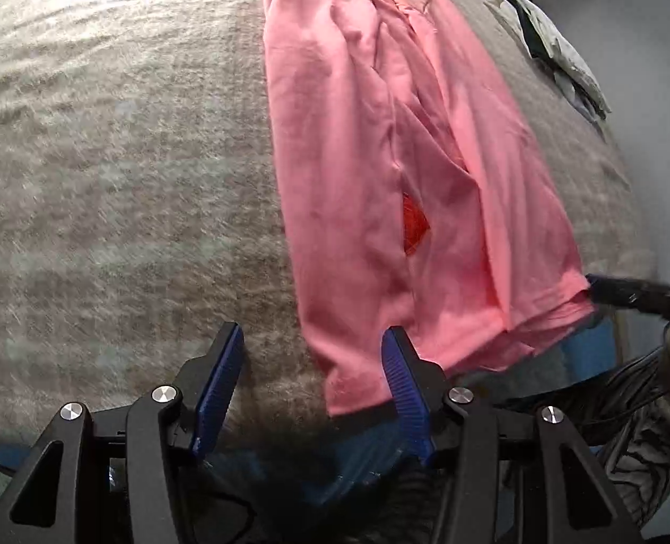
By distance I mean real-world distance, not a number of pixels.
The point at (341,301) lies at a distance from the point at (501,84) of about 9 inches.
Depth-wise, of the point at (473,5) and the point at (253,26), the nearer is the point at (253,26).
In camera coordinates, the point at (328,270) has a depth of 5 inches.
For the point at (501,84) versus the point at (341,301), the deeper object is the point at (501,84).
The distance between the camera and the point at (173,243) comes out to 5 inches.
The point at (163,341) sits 4 inches from the camera.
